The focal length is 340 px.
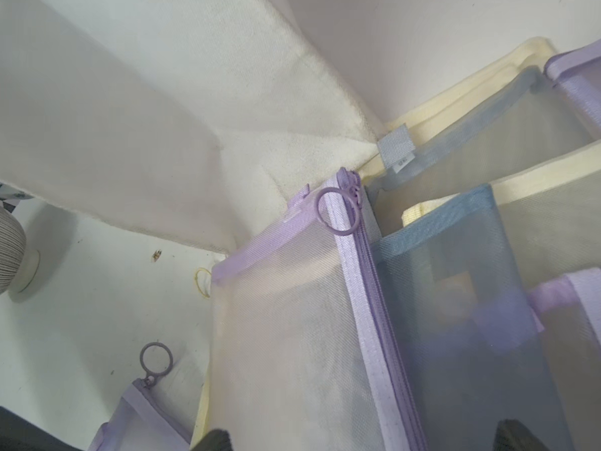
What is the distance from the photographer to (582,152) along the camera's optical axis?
5.04 inches

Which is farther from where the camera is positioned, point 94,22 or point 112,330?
point 112,330

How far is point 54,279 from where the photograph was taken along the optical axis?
38.0cm

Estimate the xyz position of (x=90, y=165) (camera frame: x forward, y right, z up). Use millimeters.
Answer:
(166, -92, 24)

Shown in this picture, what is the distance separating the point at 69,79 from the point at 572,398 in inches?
8.84

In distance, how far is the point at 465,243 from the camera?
14.6 cm

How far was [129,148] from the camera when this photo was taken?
17.4cm

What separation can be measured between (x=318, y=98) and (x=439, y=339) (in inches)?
4.90

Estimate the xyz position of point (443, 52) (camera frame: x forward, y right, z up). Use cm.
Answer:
(23.6, 10.3, 11.3)

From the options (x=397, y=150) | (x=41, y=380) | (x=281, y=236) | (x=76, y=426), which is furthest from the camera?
(x=41, y=380)

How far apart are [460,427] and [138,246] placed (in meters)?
0.30

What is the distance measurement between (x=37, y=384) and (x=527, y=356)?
0.40 metres

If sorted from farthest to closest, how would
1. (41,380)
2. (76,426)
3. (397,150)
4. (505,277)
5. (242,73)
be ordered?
(41,380) → (76,426) → (397,150) → (242,73) → (505,277)

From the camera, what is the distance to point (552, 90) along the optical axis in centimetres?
15.7

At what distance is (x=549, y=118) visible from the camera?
151 millimetres

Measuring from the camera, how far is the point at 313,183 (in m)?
0.21

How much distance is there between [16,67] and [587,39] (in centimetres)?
27.9

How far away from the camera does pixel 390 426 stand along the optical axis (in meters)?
0.12

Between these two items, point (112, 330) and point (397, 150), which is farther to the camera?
point (112, 330)

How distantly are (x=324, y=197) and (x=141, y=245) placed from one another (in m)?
0.22

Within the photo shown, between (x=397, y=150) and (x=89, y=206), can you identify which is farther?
(x=397, y=150)

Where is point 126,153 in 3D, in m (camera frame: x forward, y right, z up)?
(0.174, -0.080, 0.030)

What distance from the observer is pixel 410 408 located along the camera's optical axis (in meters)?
0.12
